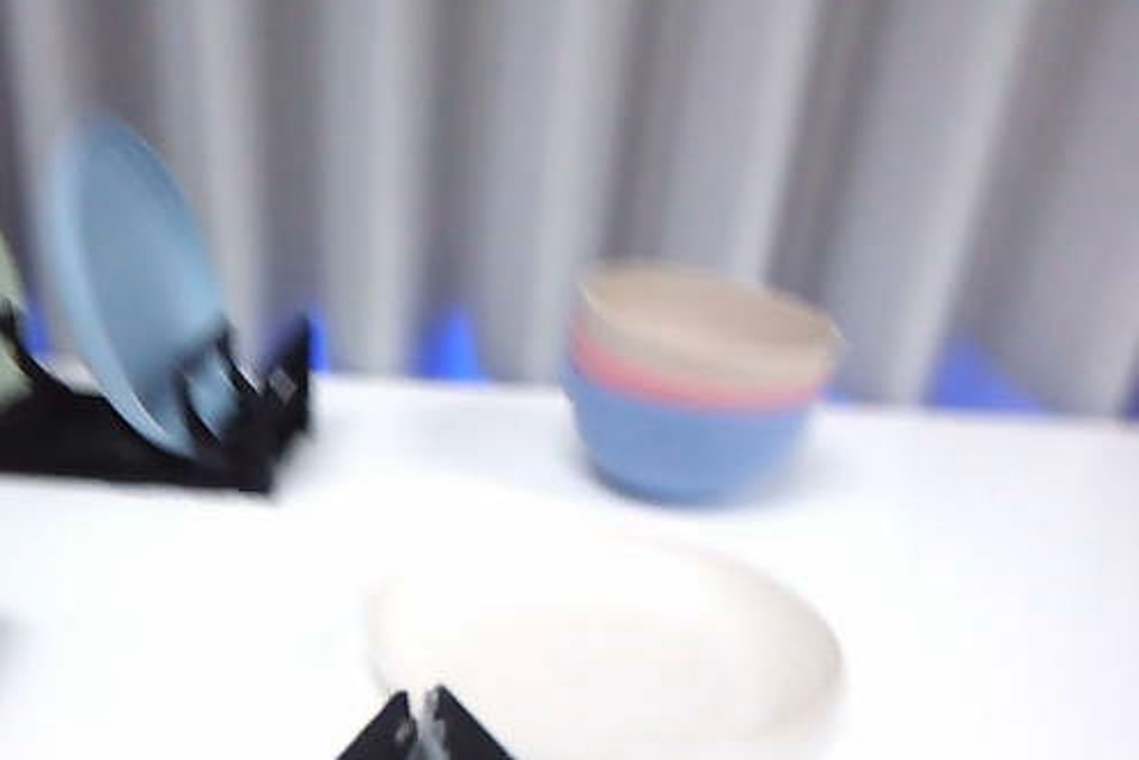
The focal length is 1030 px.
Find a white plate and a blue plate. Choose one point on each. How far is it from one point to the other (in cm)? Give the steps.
White plate: pixel (637, 669), depth ~ 45.6 cm
Blue plate: pixel (136, 281), depth ~ 63.1 cm
Difference in the image plane ~ 34.1 cm
Depth difference = 63.1 - 45.6 = 17.5 cm
Straight-line distance = sqrt(difference in the image plane**2 + depth difference**2) = sqrt(34.1**2 + 17.5**2) = 38.3 cm
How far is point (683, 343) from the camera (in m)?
0.54
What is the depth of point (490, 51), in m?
0.72
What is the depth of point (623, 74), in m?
0.71
